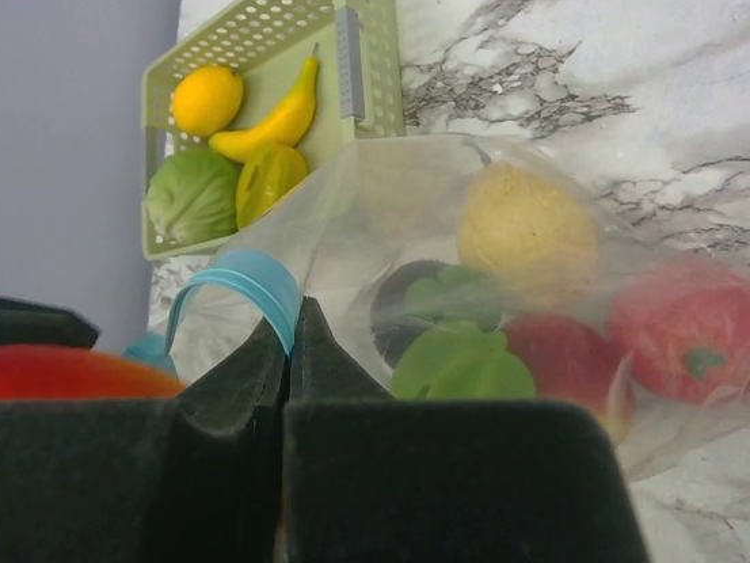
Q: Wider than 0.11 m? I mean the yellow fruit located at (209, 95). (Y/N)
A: N
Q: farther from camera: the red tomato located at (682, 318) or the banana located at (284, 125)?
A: banana
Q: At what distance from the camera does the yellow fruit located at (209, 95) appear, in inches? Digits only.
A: 21.5
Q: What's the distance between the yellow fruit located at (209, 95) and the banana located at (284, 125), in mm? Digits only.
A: 111
